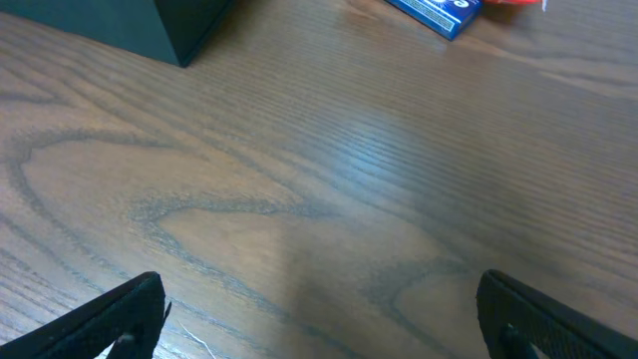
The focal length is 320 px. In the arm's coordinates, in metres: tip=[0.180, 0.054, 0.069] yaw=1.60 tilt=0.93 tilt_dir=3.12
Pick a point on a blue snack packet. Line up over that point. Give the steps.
Blue snack packet: pixel (446, 15)
Spot straight below the gripper: (306, 321)
Gap right in the picture ≈ 0.107 m
Gap up in the picture ≈ 0.222 m
Picture right, in the arm's axes = (cos(yaw), sin(yaw)) = (cos(1.60), sin(1.60)) = (-0.029, 1.000)
Picture up, in the arm's axes = (-sin(yaw), cos(yaw)) = (-1.000, -0.029)
Move = gap right × picture right + gap up × picture up = 0.107 × (-0.029, 1.000) + 0.222 × (-1.000, -0.029) = (-0.225, 0.101) m
Goal = tip + move = (0.180, 0.054) + (-0.225, 0.101) = (-0.045, 0.155) m
Length of the move = √((-0.225)² + 0.101²) = 0.247 m
Lined up before moving (within 0.02 m)? 0.247 ≥ 0.02, so no
